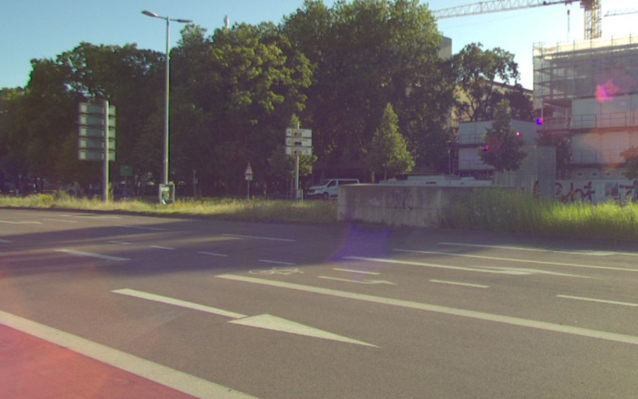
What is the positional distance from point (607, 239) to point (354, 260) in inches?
210

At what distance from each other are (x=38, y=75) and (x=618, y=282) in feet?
287

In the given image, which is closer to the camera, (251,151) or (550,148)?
(550,148)

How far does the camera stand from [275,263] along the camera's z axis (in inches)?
458

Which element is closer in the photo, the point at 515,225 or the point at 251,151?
the point at 515,225

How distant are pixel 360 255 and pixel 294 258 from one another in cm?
124

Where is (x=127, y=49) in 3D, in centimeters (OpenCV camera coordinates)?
(-2240, -1742, 8044)

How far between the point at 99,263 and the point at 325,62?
69.0m

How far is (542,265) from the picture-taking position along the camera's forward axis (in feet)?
32.9

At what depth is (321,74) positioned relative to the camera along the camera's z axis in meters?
80.0

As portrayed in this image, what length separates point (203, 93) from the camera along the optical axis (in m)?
65.9

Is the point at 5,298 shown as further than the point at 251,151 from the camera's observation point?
No

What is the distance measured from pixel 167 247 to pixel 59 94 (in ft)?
252

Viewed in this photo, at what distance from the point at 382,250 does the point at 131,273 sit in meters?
4.69

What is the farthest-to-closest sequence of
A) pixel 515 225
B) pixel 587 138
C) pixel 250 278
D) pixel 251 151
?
1. pixel 251 151
2. pixel 587 138
3. pixel 515 225
4. pixel 250 278

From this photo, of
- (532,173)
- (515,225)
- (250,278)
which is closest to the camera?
(250,278)

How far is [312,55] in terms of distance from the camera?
71.5m

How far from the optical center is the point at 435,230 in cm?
1603

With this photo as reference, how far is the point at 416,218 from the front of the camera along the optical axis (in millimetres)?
16767

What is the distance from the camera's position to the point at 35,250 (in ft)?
50.3

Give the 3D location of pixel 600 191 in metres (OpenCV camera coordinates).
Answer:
(22.11, -0.56, 48.21)

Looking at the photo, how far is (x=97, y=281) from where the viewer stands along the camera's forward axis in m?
10.3

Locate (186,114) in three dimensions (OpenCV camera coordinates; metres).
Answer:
(-12.15, -7.78, 62.59)
